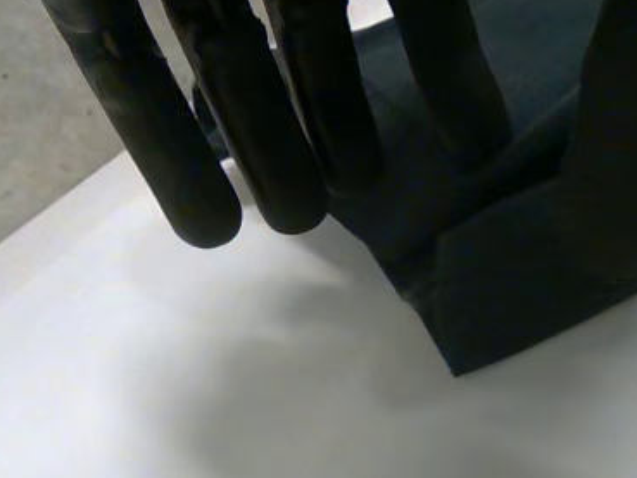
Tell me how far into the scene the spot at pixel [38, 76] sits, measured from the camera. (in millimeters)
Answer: 516mm.
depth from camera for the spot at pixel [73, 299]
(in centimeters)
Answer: 28.7cm.
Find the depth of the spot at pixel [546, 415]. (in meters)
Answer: 0.108m.
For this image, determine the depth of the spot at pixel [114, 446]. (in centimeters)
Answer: 17.2cm.
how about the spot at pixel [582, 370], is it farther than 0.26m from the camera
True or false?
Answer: False.
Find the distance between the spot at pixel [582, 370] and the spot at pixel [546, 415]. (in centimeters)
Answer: 1.1cm.
